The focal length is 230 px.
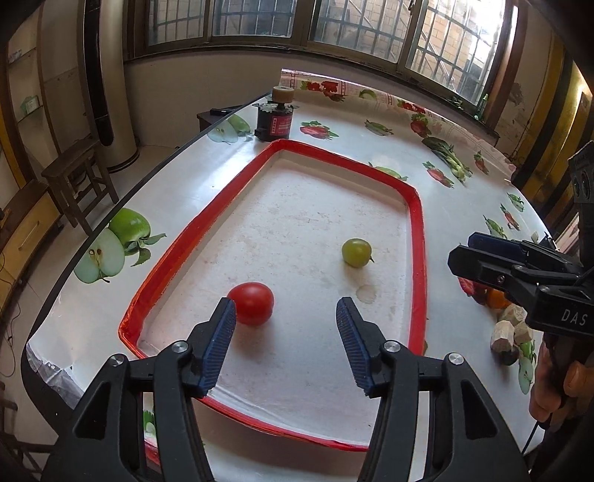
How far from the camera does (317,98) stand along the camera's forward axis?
50.2 cm

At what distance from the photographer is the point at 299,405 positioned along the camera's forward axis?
0.129 meters

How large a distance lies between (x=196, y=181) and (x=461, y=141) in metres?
0.748

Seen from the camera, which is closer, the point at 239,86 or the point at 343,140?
the point at 343,140

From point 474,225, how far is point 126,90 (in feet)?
7.436

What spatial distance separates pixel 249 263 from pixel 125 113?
75.10 inches

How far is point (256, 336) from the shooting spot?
157 mm

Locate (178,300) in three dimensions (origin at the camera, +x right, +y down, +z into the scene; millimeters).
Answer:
(-86, 46, 165)

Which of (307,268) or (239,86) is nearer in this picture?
(307,268)

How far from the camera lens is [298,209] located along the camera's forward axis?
0.810 ft

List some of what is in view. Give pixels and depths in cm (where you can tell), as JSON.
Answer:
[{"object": "wooden stool", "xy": [69, 159]}, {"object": "small green fruit", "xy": [356, 252], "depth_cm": 19.5}, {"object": "red tomato", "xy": [253, 303], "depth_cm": 14.7}]

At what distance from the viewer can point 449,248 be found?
0.815 feet

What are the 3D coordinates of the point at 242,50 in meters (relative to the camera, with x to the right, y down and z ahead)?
(-0.255, -1.165, 1.002)

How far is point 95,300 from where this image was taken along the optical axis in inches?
5.61

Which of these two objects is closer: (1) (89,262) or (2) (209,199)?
(1) (89,262)

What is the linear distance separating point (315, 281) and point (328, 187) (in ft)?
0.456

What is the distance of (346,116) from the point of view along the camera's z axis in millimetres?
496

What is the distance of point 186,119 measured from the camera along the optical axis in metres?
1.443
